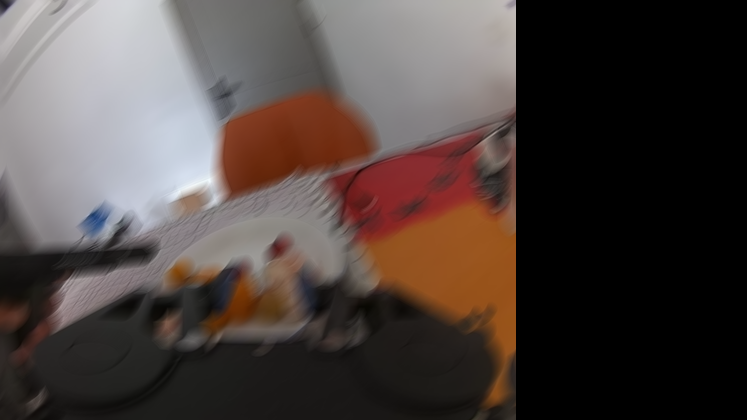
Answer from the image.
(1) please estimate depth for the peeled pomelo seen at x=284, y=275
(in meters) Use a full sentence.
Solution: The camera is separated from the peeled pomelo seen at x=284, y=275 by 0.22 metres.
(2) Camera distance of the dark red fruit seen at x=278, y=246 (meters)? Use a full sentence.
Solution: The photo places the dark red fruit seen at x=278, y=246 at a depth of 0.26 metres.
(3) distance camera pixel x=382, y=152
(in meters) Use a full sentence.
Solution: Looking through the camera, pixel x=382, y=152 is about 1.20 metres away.
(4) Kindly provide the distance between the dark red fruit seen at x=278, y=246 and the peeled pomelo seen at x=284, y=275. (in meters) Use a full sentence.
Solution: Measured in 3D, the distance from the dark red fruit seen at x=278, y=246 to the peeled pomelo seen at x=284, y=275 is 0.05 metres.
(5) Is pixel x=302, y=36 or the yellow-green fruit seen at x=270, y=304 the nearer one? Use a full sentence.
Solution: Of pixel x=302, y=36 and the yellow-green fruit seen at x=270, y=304, nearest the camera position is the yellow-green fruit seen at x=270, y=304.
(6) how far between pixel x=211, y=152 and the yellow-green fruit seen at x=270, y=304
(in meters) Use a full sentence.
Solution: The segment joining pixel x=211, y=152 and the yellow-green fruit seen at x=270, y=304 has a length of 1.62 metres.
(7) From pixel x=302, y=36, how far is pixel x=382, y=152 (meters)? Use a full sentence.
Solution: The vector from pixel x=302, y=36 to pixel x=382, y=152 has a length of 0.97 metres.
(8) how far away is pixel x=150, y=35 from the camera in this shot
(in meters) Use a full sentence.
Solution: Seen from the camera, pixel x=150, y=35 lies at a depth of 1.24 metres.
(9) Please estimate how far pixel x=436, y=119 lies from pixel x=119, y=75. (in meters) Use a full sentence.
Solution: The actual distance between pixel x=436, y=119 and pixel x=119, y=75 is close to 1.98 metres.
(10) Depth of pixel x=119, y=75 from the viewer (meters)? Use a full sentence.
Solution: Looking through the camera, pixel x=119, y=75 is about 1.35 metres away.
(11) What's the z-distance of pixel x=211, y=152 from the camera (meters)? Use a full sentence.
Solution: Along the camera's viewing axis, pixel x=211, y=152 is 1.68 metres out.
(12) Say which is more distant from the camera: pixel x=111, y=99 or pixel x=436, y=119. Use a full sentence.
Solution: Of pixel x=111, y=99 and pixel x=436, y=119, the more remote from the camera is pixel x=111, y=99.
